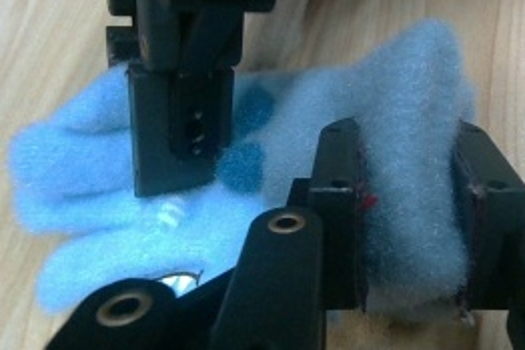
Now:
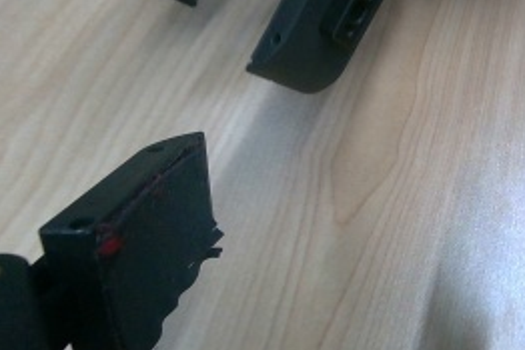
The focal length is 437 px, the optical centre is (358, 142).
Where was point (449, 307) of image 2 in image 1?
out of view
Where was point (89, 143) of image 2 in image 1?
hidden
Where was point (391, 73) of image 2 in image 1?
hidden
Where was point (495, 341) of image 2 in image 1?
out of view
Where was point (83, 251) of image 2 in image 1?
on the gripper
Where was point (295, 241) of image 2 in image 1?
out of view
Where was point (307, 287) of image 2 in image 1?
out of view
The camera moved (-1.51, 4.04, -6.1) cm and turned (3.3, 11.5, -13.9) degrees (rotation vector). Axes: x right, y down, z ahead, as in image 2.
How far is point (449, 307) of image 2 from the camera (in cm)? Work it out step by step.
Same point in image 1: out of view, so can't triangulate
Depth by eye ≈ 13.5 cm
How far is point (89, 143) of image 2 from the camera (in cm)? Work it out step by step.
Same point in image 1: hidden, so can't triangulate
Depth by eye ≈ 16.4 cm
